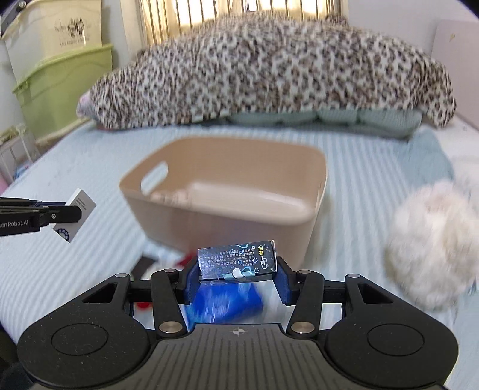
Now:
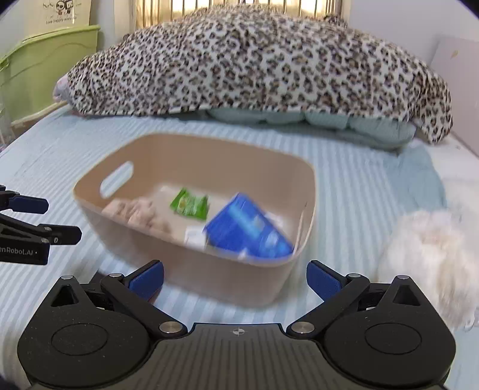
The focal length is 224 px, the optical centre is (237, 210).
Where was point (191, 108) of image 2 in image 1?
[212, 115]
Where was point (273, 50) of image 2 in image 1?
[281, 56]
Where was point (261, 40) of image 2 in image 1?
[269, 47]
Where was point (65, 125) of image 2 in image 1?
[92, 139]
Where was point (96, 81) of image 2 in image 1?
[119, 97]
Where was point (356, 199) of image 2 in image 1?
[368, 182]
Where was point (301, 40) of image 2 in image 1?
[305, 44]
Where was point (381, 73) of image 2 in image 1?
[381, 66]
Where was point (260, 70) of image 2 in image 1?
[271, 75]
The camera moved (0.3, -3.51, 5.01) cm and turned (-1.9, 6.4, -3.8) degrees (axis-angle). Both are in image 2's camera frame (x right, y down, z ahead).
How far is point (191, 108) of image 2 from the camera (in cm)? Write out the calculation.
Match in image 1: (212, 115)
Lens distortion: too large to triangulate
Depth by eye: about 63.2 cm
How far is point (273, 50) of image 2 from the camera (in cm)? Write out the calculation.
Match in image 1: (281, 56)
Lens distortion: too large to triangulate
Depth by eye: about 48.0 cm
